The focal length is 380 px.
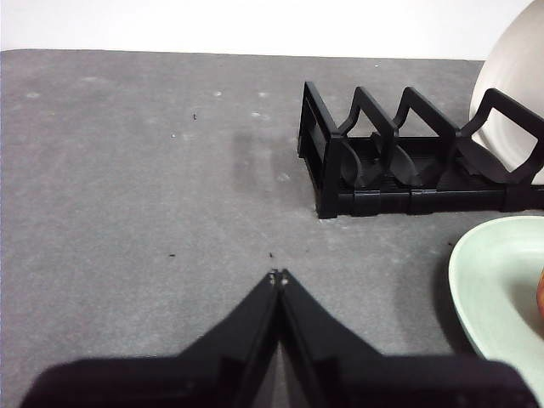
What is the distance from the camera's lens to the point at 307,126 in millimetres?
390

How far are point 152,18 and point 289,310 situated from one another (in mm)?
696

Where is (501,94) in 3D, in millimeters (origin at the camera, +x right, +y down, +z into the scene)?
(222, -109, 385)

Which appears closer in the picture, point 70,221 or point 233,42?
point 70,221

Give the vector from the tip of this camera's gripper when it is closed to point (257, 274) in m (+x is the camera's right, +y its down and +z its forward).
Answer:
(-0.015, 0.024, 0.145)

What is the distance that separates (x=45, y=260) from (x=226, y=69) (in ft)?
1.494

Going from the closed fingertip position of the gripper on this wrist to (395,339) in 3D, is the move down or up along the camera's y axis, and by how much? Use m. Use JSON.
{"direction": "down", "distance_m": 0.057}

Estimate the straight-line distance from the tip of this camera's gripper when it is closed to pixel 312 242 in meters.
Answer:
0.179

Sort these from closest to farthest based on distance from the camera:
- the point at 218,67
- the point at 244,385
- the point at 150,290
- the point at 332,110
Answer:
the point at 244,385 < the point at 150,290 < the point at 332,110 < the point at 218,67

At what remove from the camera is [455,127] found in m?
0.311

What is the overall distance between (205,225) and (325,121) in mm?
129

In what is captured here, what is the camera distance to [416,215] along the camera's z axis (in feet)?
1.134

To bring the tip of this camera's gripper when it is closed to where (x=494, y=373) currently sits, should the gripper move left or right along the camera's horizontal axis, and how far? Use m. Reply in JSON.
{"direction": "right", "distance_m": 0.030}

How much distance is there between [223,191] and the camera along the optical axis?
35.8cm

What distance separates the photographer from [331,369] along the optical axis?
59 millimetres

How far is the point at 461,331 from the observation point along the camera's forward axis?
0.815 ft

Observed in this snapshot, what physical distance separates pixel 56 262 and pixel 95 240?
0.031 m

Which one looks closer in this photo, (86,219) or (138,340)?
(138,340)

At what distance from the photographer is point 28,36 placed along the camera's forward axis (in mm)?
657

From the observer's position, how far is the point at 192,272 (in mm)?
276

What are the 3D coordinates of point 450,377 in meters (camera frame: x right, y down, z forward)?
(0.024, 0.024, 0.053)

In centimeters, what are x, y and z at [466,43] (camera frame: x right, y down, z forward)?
(36.1, -30.9, 74.5)

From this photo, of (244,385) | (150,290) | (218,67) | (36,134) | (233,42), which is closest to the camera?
(244,385)

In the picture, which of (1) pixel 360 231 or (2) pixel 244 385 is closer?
(2) pixel 244 385

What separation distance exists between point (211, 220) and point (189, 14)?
1.615ft

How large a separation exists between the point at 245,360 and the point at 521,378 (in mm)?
46

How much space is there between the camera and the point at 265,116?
49.7 cm
